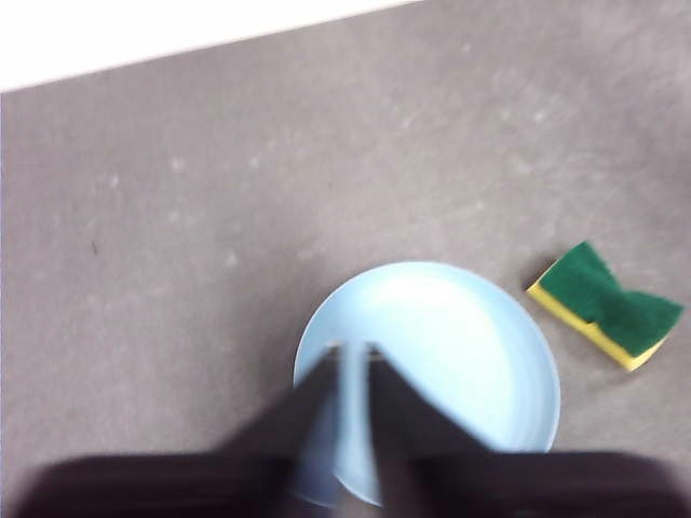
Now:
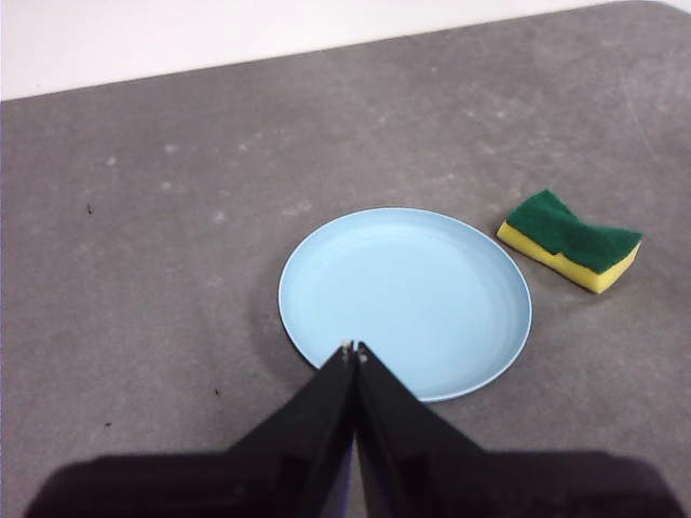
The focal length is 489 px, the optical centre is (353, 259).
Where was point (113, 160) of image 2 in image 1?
[116, 180]
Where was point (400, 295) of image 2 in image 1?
[419, 369]
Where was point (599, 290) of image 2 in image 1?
[632, 368]
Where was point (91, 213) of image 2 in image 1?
[96, 252]
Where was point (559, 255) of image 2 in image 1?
[593, 325]
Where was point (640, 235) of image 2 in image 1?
[682, 309]
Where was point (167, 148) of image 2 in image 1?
[174, 163]
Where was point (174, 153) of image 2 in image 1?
[181, 171]
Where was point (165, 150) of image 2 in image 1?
[172, 167]
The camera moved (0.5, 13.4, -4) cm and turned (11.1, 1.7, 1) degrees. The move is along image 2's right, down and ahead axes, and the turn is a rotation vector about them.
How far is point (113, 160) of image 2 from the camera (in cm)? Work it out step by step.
In image 1: (116, 180)
Lens distortion: small
Corrected for the turn = (116, 180) rotated by (-11.1, -1.7, -1) degrees = (100, 279)
Shift in y = 279 - 160 = 119 px
Pixels from centre = 279 - 259 = 20 px
Depth = (focal length * move down - pixels from centre * move ahead) / shift = (489 * 13.4 - 20 * (-4)) / 119 = (6552.6 - (-80)) / 119 = 6632.6 / 119 = 55.7 cm
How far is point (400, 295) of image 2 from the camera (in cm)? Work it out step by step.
In image 1: (419, 369)
Lens distortion: small
Corrected for the turn = (419, 369) rotated by (-11.1, -1.7, -1) degrees = (411, 473)
Shift in y = 473 - 295 = 178 px
Pixels from centre = 473 - 259 = 214 px
Depth = (focal length * move down - pixels from centre * move ahead) / shift = (489 * 13.4 - 214 * (-4)) / 178 = (6552.6 - (-856)) / 178 = 7408.6 / 178 = 41.6 cm
